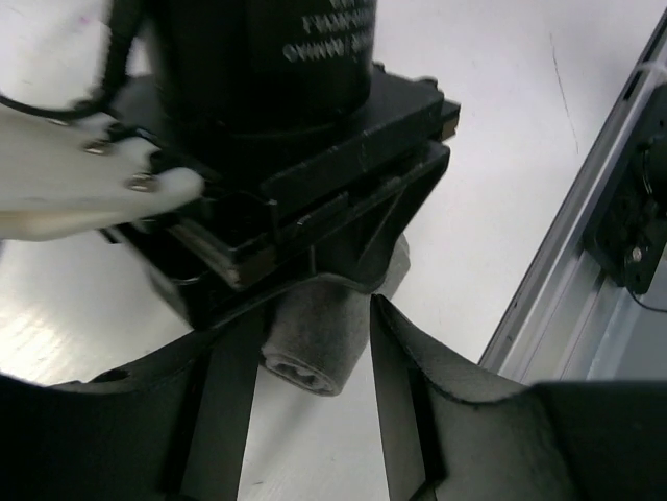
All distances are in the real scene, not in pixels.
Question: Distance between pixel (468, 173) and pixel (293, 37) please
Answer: 8.5 inches.

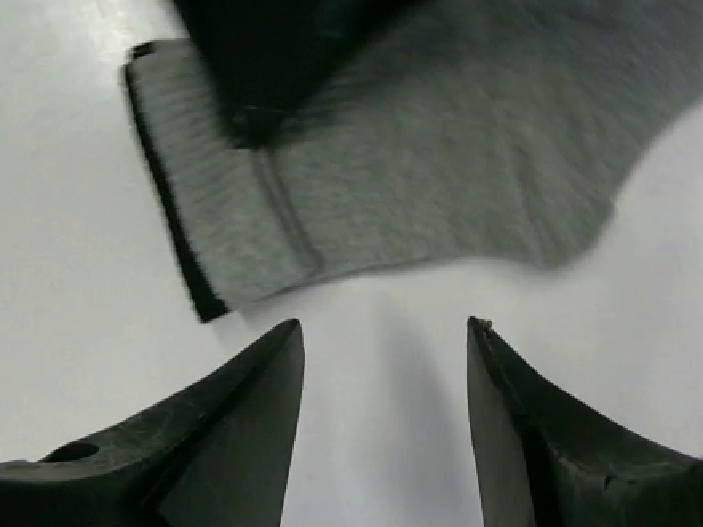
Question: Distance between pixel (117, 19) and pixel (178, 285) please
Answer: 3.5 inches.

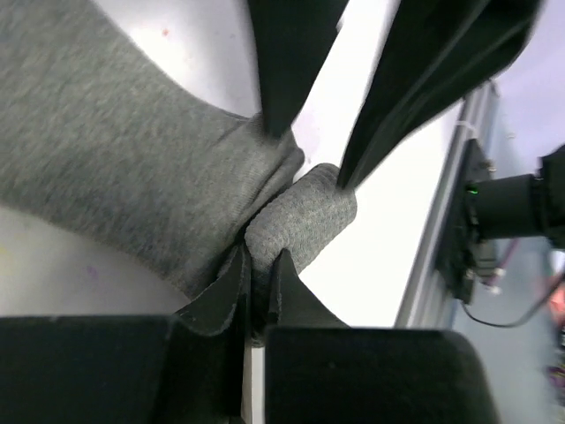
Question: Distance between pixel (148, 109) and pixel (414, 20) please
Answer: 4.3 inches.

